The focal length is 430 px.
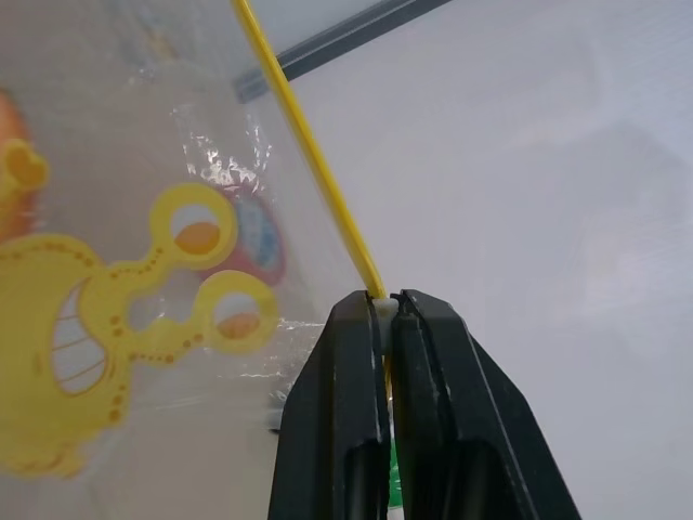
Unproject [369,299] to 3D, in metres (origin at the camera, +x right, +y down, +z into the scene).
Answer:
(0.006, 0.009, 0.092)

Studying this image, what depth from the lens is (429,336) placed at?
74 mm

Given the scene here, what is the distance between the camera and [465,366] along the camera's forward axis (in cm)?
6.8

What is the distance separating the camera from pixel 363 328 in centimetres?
7.6

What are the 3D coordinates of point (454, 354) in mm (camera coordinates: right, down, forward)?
(18, 16, 70)

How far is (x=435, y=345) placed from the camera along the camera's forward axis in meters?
0.071

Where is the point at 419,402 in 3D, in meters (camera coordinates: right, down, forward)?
(0.012, 0.022, 0.065)

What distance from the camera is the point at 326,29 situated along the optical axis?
729 mm

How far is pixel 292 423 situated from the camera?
0.064m

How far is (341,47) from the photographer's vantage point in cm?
72.9

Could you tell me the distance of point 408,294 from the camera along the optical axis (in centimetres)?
8.9

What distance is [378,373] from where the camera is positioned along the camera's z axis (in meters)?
0.068
